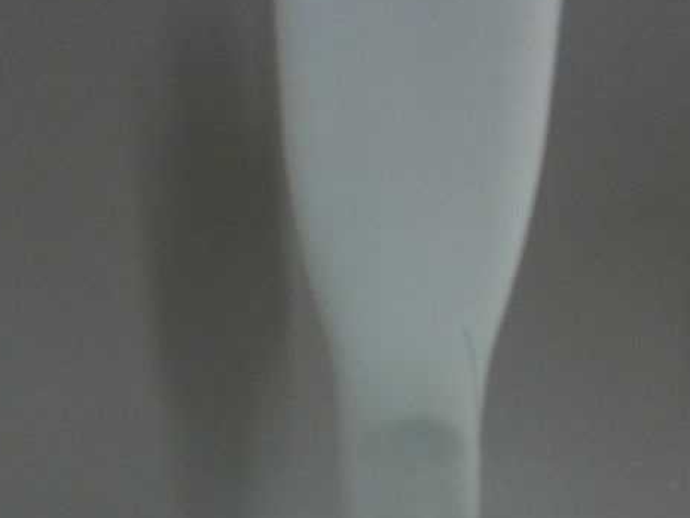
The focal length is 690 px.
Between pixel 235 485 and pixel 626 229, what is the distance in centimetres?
20.3

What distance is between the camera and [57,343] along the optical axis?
28.8 centimetres

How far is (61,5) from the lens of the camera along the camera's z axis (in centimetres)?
25.6

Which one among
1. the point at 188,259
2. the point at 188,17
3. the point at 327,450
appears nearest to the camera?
the point at 188,17

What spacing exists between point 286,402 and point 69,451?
9.8cm

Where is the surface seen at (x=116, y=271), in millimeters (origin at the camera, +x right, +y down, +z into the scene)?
(-94, 5, 282)

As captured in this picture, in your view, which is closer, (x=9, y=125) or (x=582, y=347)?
(x=9, y=125)

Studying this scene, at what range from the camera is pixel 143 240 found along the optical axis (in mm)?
279

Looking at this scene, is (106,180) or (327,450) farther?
(327,450)

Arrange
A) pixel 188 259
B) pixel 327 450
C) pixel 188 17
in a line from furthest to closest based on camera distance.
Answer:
pixel 327 450 → pixel 188 259 → pixel 188 17

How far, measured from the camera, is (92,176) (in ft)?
0.892

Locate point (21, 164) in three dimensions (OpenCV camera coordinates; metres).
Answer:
(-0.128, -0.037, 0.269)

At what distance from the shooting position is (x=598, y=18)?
0.264 m

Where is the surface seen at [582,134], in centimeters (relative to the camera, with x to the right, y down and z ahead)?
(9.4, -4.9, 27.5)

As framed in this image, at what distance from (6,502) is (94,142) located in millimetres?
168

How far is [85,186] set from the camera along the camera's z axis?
27.3 centimetres

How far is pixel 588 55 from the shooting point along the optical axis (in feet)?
0.877

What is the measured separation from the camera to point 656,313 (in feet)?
0.970

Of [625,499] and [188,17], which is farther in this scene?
[625,499]

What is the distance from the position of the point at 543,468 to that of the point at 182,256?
7.31 inches

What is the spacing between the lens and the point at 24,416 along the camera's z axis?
0.296 meters

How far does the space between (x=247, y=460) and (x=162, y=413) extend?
43mm

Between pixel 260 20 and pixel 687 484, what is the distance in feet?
0.905
